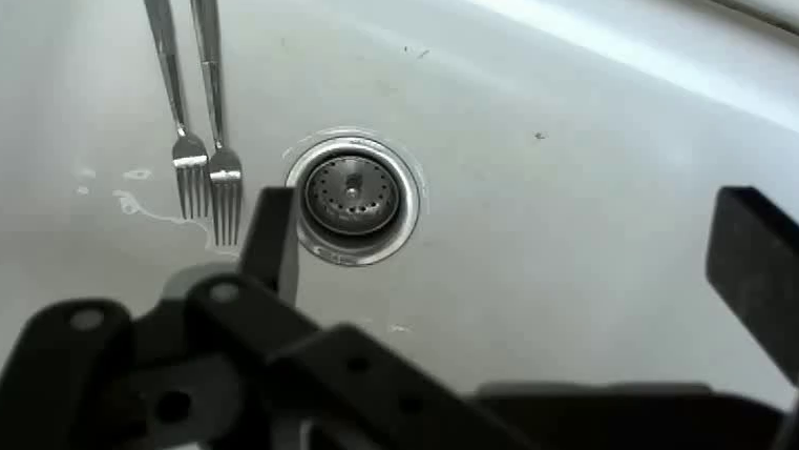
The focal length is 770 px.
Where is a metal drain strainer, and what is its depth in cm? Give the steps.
Position in the image: (353, 186)
Opposite edges: (352, 155), (352, 236)
Size in the image = 236 − 155 = 81 px
True size ≈ 7.2 cm
Distance from the camera = focal length × true size ÷ size in the image = 770 × 7.2 ÷ 81 = 68.4 cm
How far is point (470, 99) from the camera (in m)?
0.620
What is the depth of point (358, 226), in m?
0.665
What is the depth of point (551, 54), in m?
0.595
